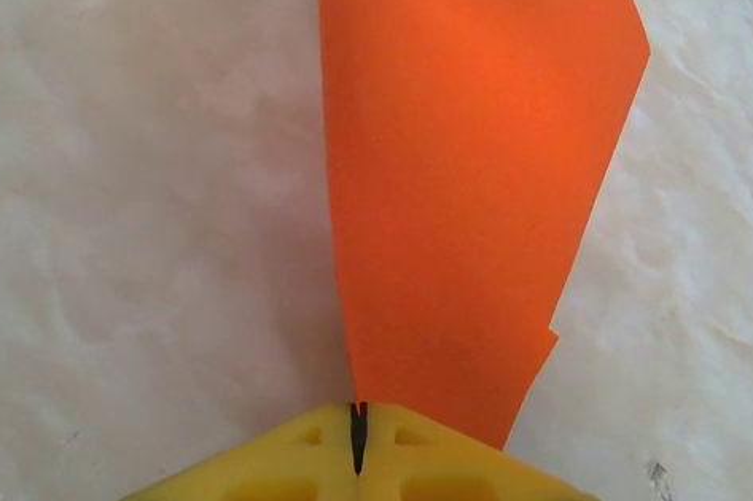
I need to line up with the orange paper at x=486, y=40. How far sideways? 0.033 m to the right
How far ahead of the fingertips is the orange paper, measured along the gripper's pointing direction? Roughly 0.096 m
Work out whether, in its camera frame, the gripper shifts up or down to point straight at the orange paper. Up
